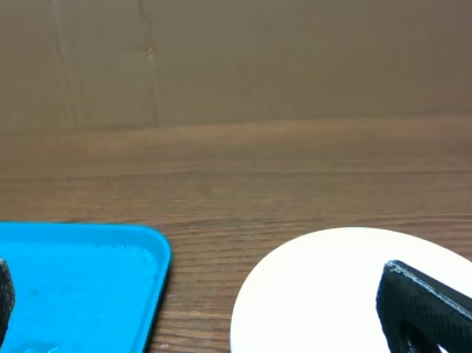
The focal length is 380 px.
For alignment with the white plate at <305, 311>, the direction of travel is right.
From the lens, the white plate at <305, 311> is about 291mm away.
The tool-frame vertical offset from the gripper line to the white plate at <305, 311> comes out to 170mm down.
